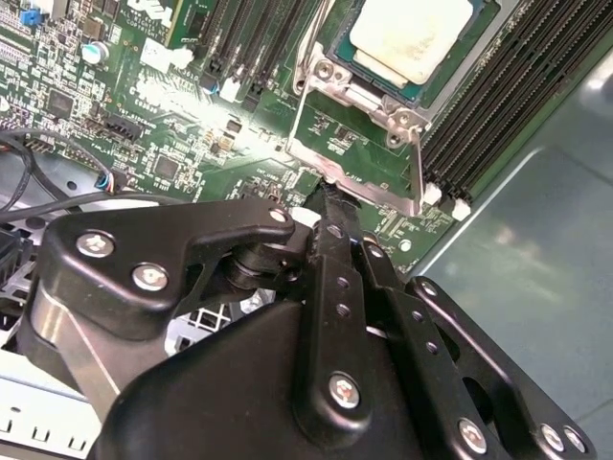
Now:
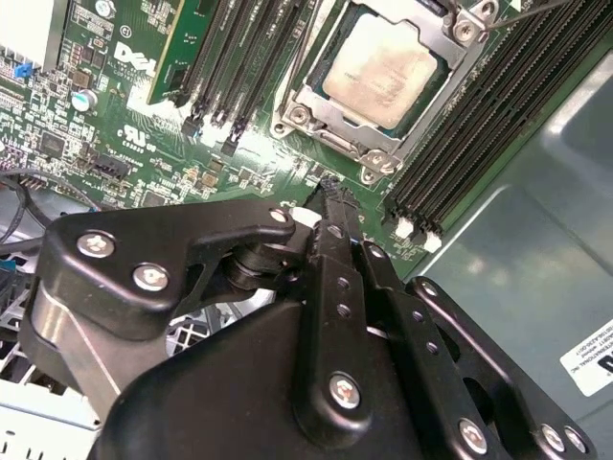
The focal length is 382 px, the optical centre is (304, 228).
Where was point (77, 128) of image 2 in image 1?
[86, 86]
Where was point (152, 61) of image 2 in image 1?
[168, 10]
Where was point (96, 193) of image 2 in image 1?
[106, 157]
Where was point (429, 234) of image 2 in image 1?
[458, 201]
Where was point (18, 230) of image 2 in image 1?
[23, 199]
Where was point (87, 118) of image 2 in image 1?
[98, 74]
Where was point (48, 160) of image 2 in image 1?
[55, 121]
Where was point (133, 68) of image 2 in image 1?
[148, 17]
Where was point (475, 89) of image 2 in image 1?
[512, 41]
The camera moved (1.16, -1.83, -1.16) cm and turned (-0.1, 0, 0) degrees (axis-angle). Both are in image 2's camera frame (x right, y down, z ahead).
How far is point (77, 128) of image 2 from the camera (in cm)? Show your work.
Same point in image 1: (86, 86)
Lens distortion: small
Corrected for the turn = (86, 86) rotated by (0.1, 0, 0) degrees = (86, 85)
Disparity in y = 85 - 128 = -43 px
Pixels from centre = 85 - 228 = -143 px
Depth = (focal length * move down - pixels from centre * move ahead) / disparity = (382 * (-1.83) - (-143) * (-1.16)) / (-43) = (-699.06 - 165.88) / (-43) = -864.94 / (-43) = 20.1 cm
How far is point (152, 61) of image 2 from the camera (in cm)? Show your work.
Same point in image 1: (168, 10)
Lens distortion: small
Corrected for the turn = (168, 10) rotated by (0.1, 0, 0) degrees = (168, 9)
Disparity in y = 9 - 61 = -52 px
Pixels from centre = 9 - 228 = -219 px
Depth = (focal length * move down - pixels from centre * move ahead) / disparity = (382 * (-1.83) - (-219) * (-1.16)) / (-52) = (-699.06 - 254.04) / (-52) = -953.1 / (-52) = 18.3 cm
